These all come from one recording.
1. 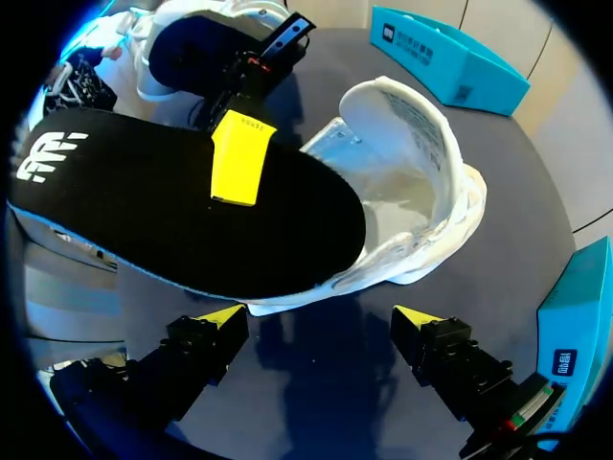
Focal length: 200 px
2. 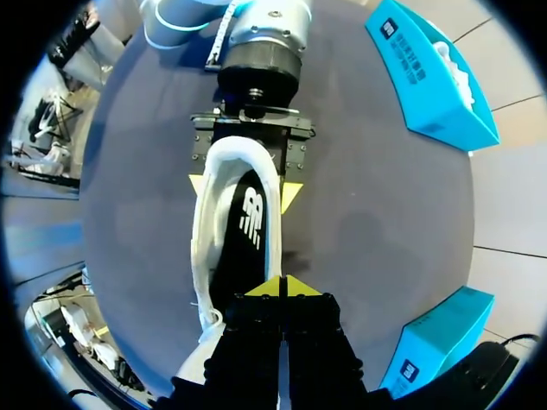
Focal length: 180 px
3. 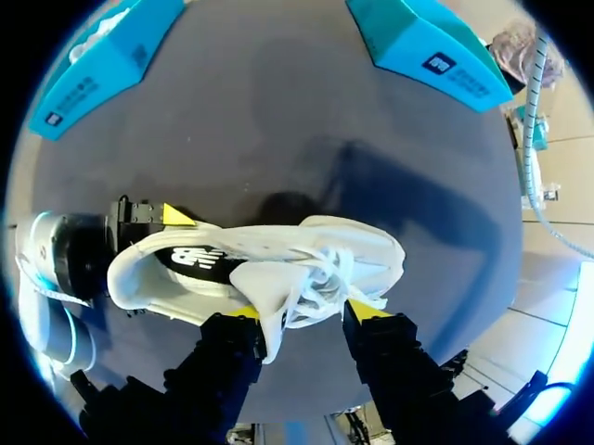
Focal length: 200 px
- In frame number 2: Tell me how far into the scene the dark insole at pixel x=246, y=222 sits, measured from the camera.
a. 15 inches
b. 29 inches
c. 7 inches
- c.
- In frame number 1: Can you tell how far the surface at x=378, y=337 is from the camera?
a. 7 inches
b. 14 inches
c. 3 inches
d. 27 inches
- a.
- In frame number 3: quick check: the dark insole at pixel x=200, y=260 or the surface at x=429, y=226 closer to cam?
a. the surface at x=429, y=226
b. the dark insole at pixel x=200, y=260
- b.
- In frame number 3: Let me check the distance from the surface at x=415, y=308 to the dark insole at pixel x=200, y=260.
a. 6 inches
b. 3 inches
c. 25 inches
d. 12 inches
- d.
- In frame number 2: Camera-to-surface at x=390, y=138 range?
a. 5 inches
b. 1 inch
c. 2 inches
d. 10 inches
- d.
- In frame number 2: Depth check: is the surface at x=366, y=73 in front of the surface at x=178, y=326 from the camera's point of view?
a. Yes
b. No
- b.
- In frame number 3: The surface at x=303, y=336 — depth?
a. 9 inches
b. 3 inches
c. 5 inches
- a.
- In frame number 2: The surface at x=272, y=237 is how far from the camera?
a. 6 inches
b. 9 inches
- a.
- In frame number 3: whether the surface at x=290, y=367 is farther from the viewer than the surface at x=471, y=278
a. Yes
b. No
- b.
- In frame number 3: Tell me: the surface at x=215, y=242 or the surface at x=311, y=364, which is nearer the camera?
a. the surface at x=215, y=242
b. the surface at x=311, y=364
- a.
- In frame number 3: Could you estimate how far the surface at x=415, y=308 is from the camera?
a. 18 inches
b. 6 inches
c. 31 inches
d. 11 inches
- d.
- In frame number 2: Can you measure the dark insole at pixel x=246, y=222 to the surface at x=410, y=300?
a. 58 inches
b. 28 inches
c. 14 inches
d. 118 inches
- c.
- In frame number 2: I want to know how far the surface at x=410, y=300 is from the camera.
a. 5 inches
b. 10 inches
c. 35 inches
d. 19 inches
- b.
